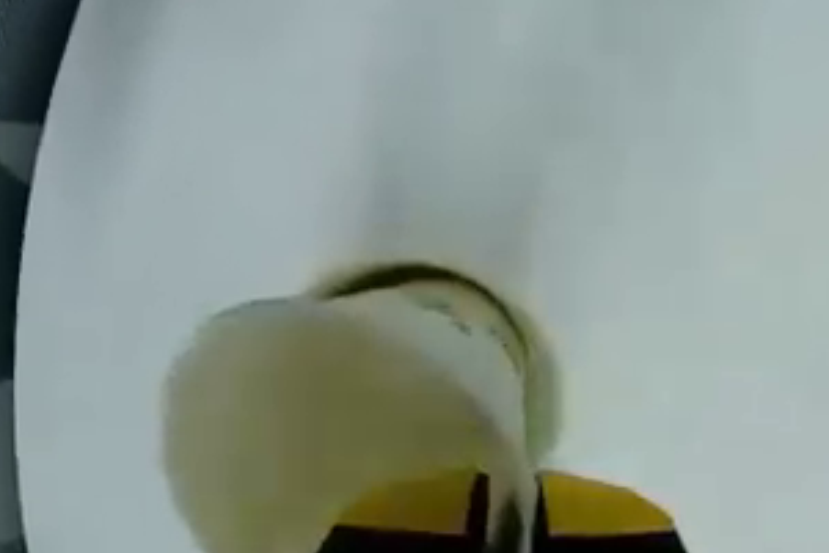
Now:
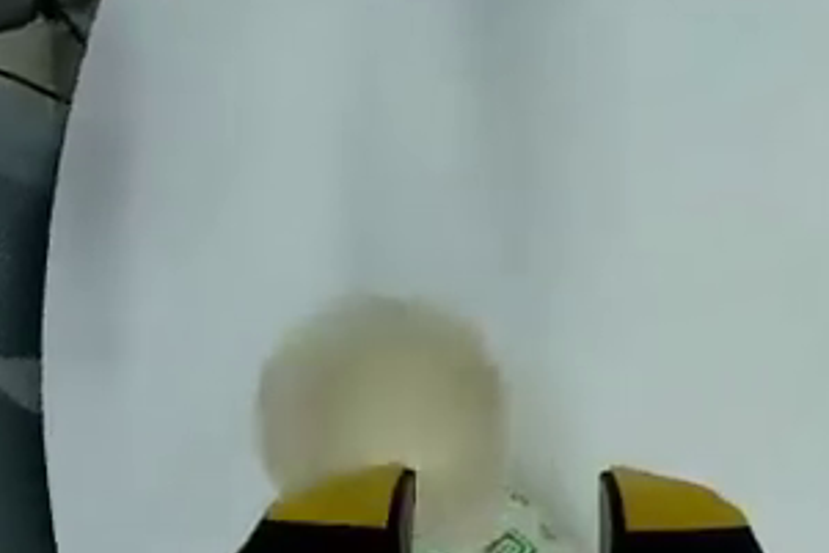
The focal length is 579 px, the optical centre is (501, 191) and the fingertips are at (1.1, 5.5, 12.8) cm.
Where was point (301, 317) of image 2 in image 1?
[320, 183]
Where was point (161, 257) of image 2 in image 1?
[188, 72]
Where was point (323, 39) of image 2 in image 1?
out of view
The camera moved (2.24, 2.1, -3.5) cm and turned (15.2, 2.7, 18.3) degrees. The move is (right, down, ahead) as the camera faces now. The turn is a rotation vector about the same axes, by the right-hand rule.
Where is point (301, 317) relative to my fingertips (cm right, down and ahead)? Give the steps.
In image 1: (320, 183)
Lens distortion: too large to triangulate
Depth ≈ 26.4 cm
Right of the camera ≈ -9.7 cm
Down from the camera ≈ 6.1 cm
From the fingertips = (right, down, depth) − fingertips = (-9.7, 6.1, 26.4) − (1.1, 5.5, 12.8) = (-10.8, 0.6, 13.6) cm
Would closing now pinch that exact spot? no
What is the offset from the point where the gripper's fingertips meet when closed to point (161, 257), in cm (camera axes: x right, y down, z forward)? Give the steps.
In image 1: (188, 72)
Lens distortion: too large to triangulate
Depth ≈ 26.8 cm
Right of the camera ≈ -18.1 cm
Down from the camera ≈ 3.5 cm
From the fingertips = (right, down, depth) − fingertips = (-18.1, 3.5, 26.8) − (1.1, 5.5, 12.8) = (-19.2, -2.0, 14.0) cm
Would closing now pinch that exact spot? no
